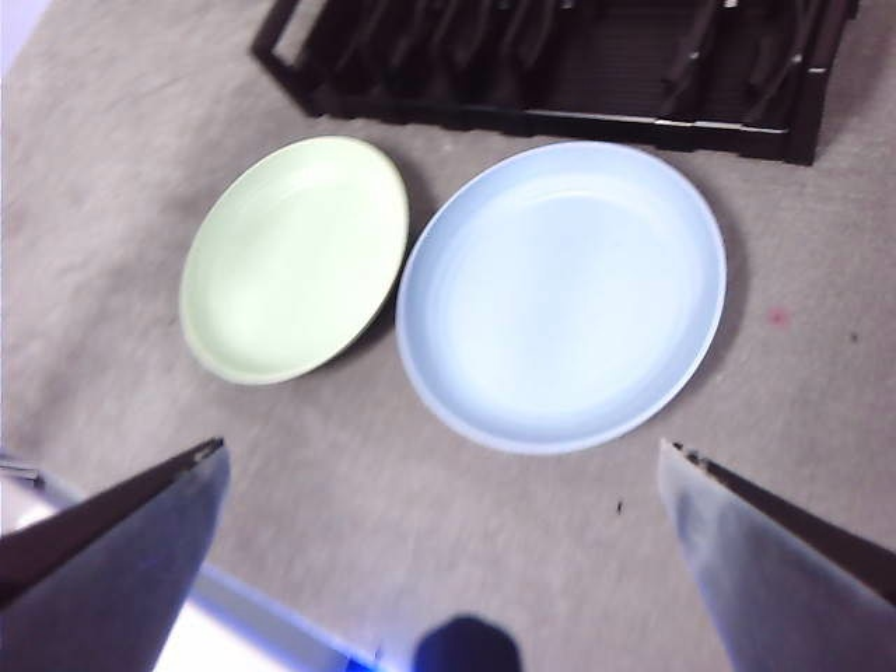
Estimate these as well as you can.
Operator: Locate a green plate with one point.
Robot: (296, 258)
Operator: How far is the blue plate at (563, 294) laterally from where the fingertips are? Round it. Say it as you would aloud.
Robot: seven centimetres right
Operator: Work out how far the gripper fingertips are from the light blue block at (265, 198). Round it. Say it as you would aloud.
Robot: light blue block not found
